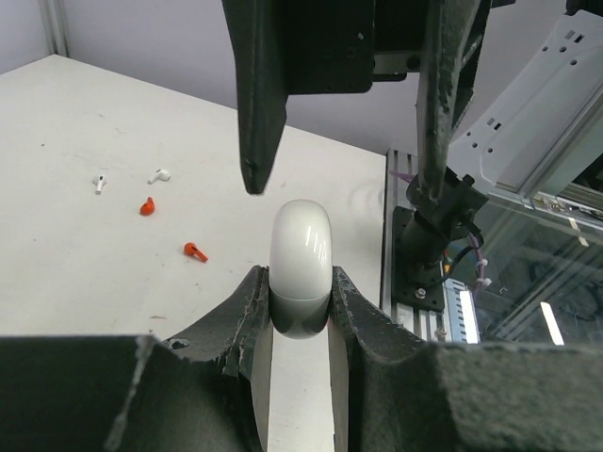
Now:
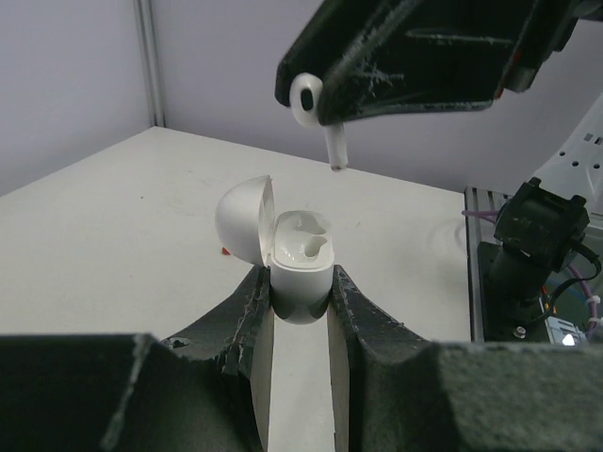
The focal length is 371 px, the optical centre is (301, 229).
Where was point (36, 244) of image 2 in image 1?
out of view
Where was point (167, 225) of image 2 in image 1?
[76, 180]
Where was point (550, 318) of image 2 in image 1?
[447, 280]
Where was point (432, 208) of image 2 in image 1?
[356, 170]
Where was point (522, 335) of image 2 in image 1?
[422, 296]
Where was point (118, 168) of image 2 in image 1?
[9, 105]
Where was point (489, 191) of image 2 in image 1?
[408, 155]
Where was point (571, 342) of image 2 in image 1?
[461, 300]
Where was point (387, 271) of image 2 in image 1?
hidden
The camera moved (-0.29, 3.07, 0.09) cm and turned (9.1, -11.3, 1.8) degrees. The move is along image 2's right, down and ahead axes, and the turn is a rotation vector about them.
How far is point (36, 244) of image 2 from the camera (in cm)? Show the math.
Same point in image 1: out of view, so can't triangulate
Depth by eye ≈ 48.4 cm
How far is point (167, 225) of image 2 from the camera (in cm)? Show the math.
Same point in image 1: (76, 180)
Lens distortion: small
Without the rotation = (76, 180) rotated by (-9.1, 11.3, -1.8) degrees = (167, 246)
Shift in y = 246 − 225 = 21 px
Pixels from centre = 246 − 229 = 17 px
Depth = (focal length × move down − pixels from centre × move ahead) / shift = (371 × 3.07 − 17 × 0.09) / 21 = (1138.97 − 1.53) / 21 = 1137.44 / 21 = 54.2 cm
